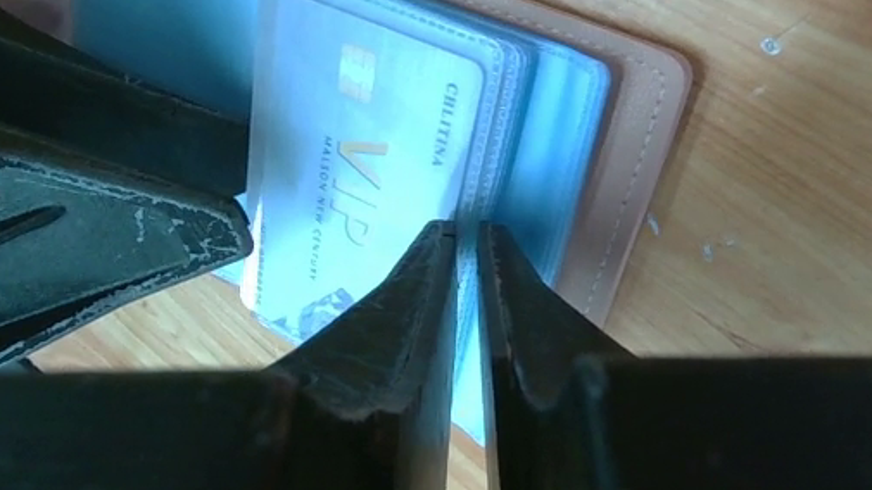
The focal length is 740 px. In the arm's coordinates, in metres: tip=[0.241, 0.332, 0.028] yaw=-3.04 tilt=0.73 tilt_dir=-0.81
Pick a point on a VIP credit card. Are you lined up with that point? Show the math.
VIP credit card: pixel (363, 119)
Where the gripper would land, going straight down: (477, 214)
Gap right in the picture ≈ -0.018 m
Gap up in the picture ≈ 0.023 m
Picture right, in the arm's axes = (cos(yaw), sin(yaw)) = (cos(-3.04), sin(-3.04)) = (-0.995, -0.101)
Picture up, in the arm's axes = (-sin(yaw), cos(yaw)) = (0.101, -0.995)
Move = gap right × picture right + gap up × picture up = -0.018 × (-0.995, -0.101) + 0.023 × (0.101, -0.995) = (0.020, -0.021) m
Target = tip + move = (0.241, 0.332) + (0.020, -0.021) = (0.261, 0.311) m
Length of the move = √(0.020² + (-0.021)²) = 0.029 m
Lined up (within 0.02 m)? 0.029 ≥ 0.02, so no
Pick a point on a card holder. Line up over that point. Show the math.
Card holder: pixel (648, 69)
Where the gripper would land, going straight down: (477, 214)
Gap right in the picture ≈ 0.037 m
Gap up in the picture ≈ 0.035 m
Picture right, in the arm's axes = (cos(yaw), sin(yaw)) = (cos(-3.04), sin(-3.04)) = (-0.995, -0.101)
Picture up, in the arm's axes = (-sin(yaw), cos(yaw)) = (0.101, -0.995)
Move = gap right × picture right + gap up × picture up = 0.037 × (-0.995, -0.101) + 0.035 × (0.101, -0.995) = (-0.033, -0.039) m
Target = tip + move = (0.241, 0.332) + (-0.033, -0.039) = (0.208, 0.293) m
Length of the move = √((-0.033)² + (-0.039)²) = 0.051 m
Lined up before the move (within 0.02 m)? 0.051 ≥ 0.02, so no
